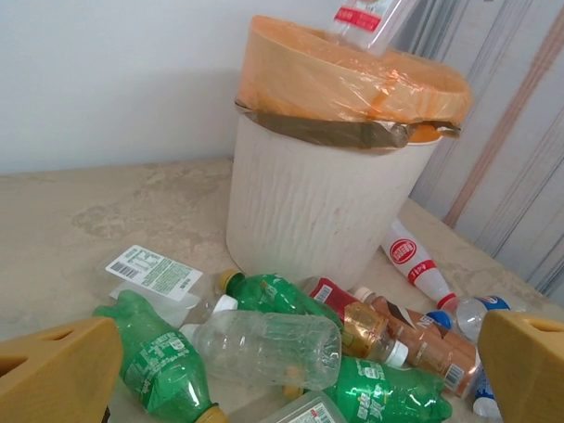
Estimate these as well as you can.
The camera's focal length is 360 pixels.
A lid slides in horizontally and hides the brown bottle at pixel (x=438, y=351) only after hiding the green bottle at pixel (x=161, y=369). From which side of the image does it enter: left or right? left
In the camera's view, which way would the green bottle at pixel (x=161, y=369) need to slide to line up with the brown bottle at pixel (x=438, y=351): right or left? right
